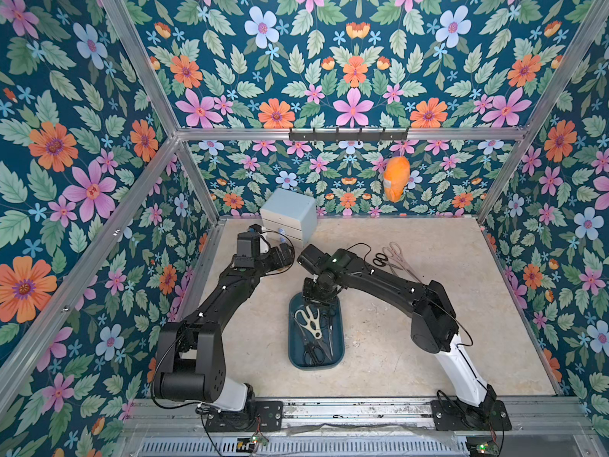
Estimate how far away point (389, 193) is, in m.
1.05
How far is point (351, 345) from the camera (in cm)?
88.1
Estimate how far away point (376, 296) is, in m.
0.62
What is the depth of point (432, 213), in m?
1.27
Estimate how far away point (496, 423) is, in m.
0.74
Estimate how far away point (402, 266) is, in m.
1.07
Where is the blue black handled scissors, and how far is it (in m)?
(310, 355), 0.846 m
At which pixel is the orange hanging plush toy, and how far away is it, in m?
(396, 178), 0.988 m
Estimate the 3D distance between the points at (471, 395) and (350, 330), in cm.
38.5
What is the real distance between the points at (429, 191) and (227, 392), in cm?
101.0
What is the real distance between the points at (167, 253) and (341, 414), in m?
0.76
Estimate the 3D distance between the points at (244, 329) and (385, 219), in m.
0.72
